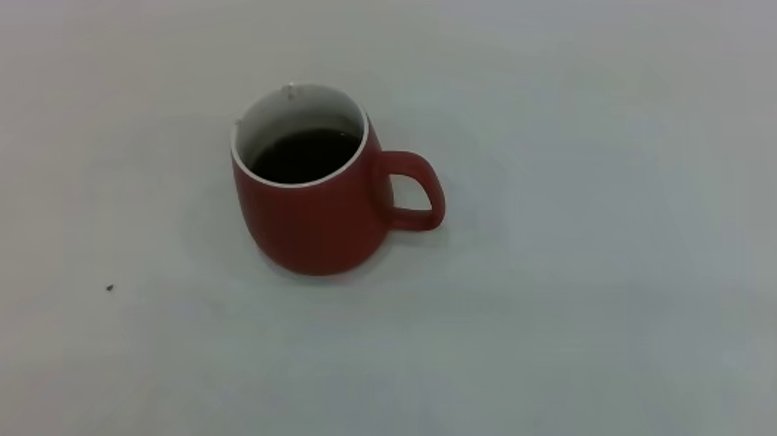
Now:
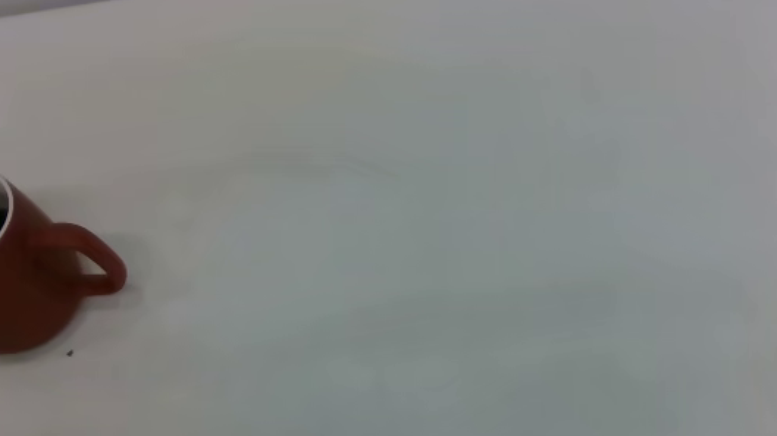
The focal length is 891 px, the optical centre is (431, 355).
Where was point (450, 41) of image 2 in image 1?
[524, 30]
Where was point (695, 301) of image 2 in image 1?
[739, 320]
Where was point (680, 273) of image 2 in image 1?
[728, 290]
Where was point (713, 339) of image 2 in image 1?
[753, 360]
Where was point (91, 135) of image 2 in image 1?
[156, 80]
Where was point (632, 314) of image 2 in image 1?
[674, 325]
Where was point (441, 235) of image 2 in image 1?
[492, 222]
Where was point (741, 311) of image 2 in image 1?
out of view
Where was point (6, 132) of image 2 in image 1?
[73, 66]
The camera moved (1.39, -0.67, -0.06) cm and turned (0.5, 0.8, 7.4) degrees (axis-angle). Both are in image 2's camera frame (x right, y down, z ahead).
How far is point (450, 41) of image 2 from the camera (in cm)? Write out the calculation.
In image 1: (524, 30)
Lens distortion: small
With the camera's turn undone = (524, 30) rotated by (-0.5, -0.8, -7.4) degrees = (469, 31)
Parallax in x = 469 - 450 = 19 px
Pixels from centre = 469 - 431 = 38 px
Depth = (focal length × move right - pixels from centre × move ahead) / parallax = (891 × 1.39 - 38 × (-0.06)) / 19 = (1238.49 - (-2.28)) / 19 = 1240.77 / 19 = 65.3 cm
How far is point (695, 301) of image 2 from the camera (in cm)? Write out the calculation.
In image 1: (739, 320)
Lens distortion: small
With the camera's turn undone = (739, 320) rotated by (-0.5, -0.8, -7.4) degrees = (719, 290)
Parallax in x = 719 - 695 = 24 px
Pixels from centre = 719 - 431 = 288 px
Depth = (focal length × move right - pixels from centre × move ahead) / parallax = (891 × 1.39 - 288 × (-0.06)) / 24 = (1238.49 - (-17.28)) / 24 = 1255.77 / 24 = 52.3 cm
